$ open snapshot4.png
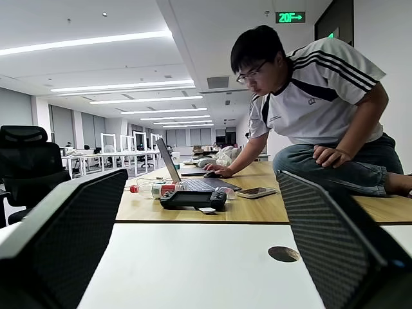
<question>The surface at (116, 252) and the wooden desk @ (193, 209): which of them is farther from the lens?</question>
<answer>The wooden desk @ (193, 209).</answer>
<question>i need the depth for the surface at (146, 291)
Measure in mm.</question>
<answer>257 millimeters.</answer>
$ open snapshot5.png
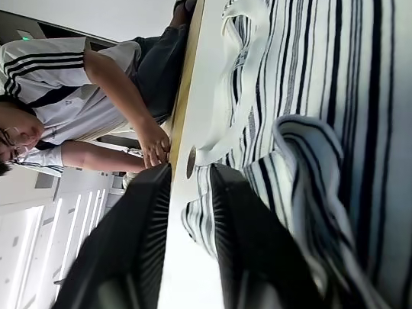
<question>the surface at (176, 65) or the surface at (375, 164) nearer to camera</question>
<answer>The surface at (375, 164).</answer>
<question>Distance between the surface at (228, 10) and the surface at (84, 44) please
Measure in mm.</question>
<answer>675 millimeters.</answer>
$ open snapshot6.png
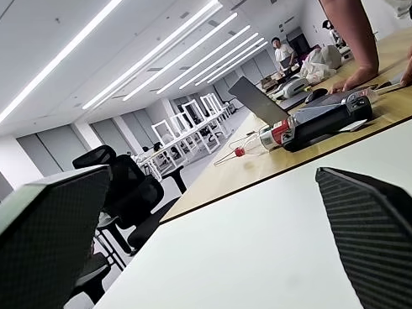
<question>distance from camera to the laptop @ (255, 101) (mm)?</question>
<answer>804 millimeters.</answer>
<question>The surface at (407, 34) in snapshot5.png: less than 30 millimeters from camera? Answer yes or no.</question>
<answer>No.</answer>
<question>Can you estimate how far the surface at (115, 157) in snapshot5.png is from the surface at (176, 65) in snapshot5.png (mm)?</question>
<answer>435 millimeters.</answer>
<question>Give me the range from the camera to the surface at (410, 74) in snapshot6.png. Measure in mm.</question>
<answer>564 millimeters.</answer>
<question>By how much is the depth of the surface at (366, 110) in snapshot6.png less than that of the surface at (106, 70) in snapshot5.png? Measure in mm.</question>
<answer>195 millimeters.</answer>
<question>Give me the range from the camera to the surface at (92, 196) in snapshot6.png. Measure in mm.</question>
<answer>83 millimeters.</answer>
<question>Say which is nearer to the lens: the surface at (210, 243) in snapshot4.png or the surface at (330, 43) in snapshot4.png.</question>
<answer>The surface at (210, 243) in snapshot4.png.</answer>
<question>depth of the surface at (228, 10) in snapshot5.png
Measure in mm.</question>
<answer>224 millimeters.</answer>
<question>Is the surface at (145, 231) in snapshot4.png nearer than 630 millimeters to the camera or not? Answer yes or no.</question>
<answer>Yes.</answer>
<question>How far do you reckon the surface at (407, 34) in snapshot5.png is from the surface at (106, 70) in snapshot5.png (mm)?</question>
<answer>771 millimeters.</answer>
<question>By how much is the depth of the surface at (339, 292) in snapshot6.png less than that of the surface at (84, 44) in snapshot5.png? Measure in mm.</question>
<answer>516 millimeters.</answer>
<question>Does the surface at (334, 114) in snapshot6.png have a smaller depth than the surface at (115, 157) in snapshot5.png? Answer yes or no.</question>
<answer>Yes.</answer>
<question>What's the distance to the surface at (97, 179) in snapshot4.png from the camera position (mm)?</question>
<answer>75 millimeters.</answer>
